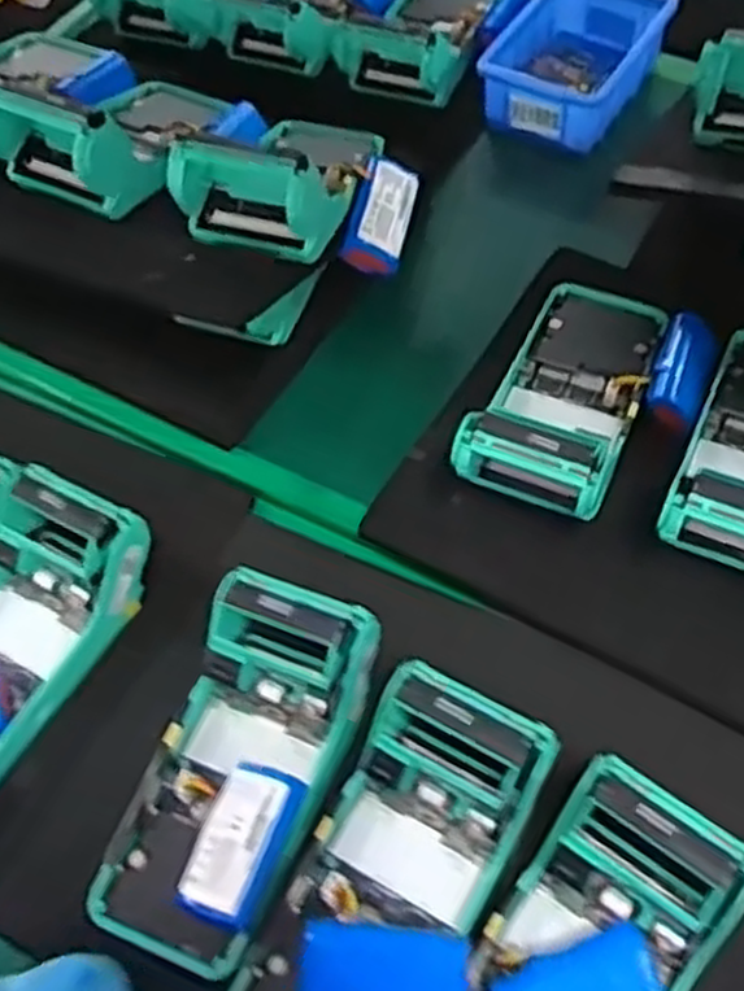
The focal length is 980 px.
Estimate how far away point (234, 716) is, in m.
0.421
